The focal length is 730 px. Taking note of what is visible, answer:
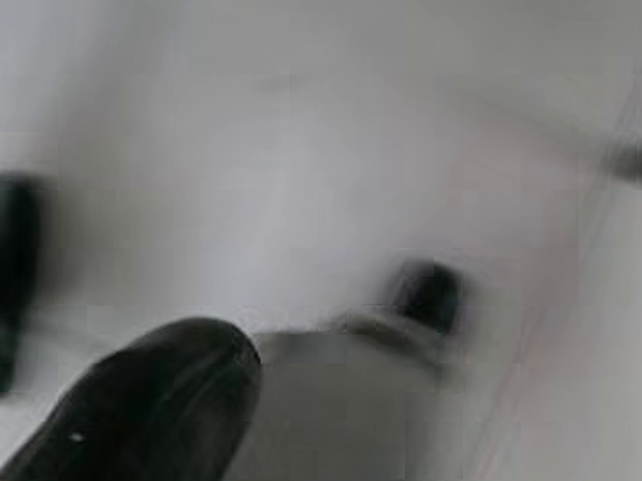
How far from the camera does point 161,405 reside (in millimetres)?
74

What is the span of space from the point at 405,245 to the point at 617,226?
0.578ft

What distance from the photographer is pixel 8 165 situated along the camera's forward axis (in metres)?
0.653

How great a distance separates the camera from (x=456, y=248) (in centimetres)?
60.3

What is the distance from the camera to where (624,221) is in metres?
0.580

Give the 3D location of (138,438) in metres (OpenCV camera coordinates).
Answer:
(-0.017, 0.018, 0.069)

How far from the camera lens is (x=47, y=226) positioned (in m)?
0.650

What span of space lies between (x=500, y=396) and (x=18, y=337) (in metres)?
0.407

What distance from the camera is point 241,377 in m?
0.098

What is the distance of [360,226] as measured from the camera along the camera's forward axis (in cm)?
60.1

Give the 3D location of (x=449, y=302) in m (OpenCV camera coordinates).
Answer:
(0.107, 0.052, 0.597)

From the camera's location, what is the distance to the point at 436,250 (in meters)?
0.592

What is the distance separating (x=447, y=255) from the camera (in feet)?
1.950

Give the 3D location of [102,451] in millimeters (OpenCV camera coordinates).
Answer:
(-19, 19, 67)
